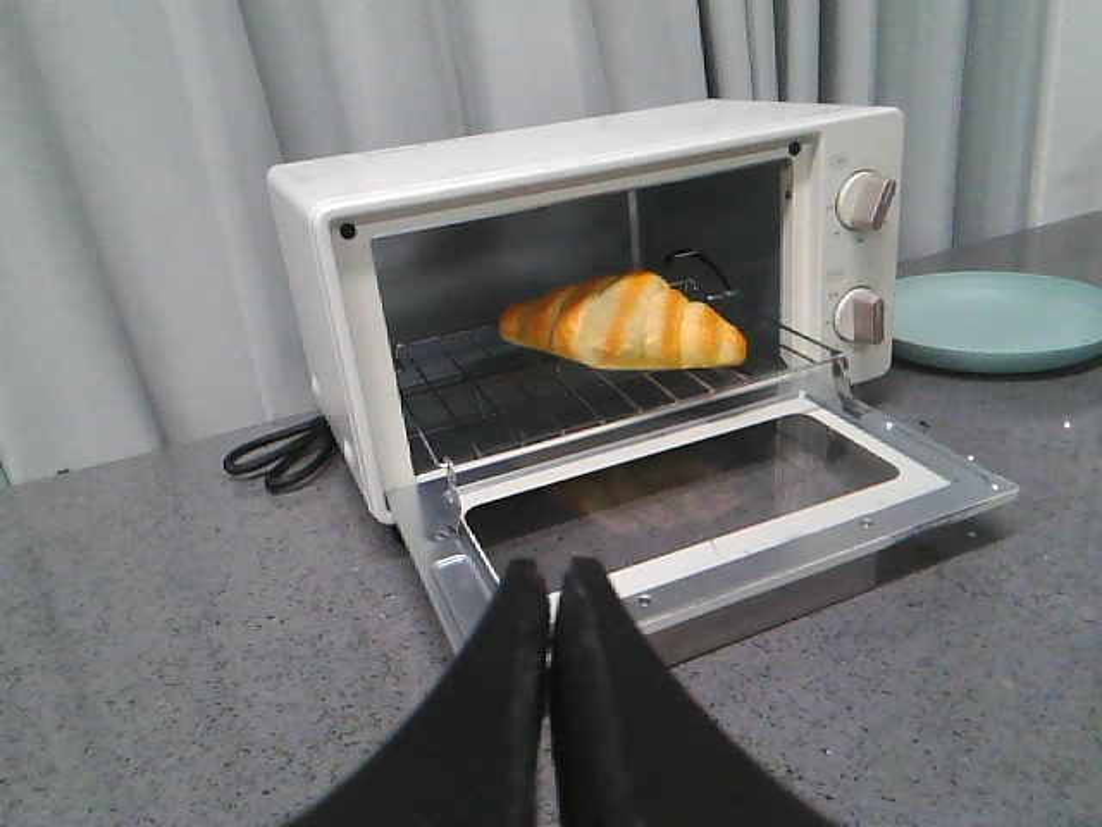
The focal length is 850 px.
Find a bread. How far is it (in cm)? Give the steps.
Pixel: (610, 323)
Endpoints: (623, 274), (623, 367)
Size in pixels = 367 - 274 = 93 px
True size ≈ 5.7 cm
Depth = focal length * true size / size in pixels = 850 * 5.7 / 93 = 52.1 cm
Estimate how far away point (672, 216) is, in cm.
65.9
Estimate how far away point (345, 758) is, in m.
0.352
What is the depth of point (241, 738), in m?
0.369
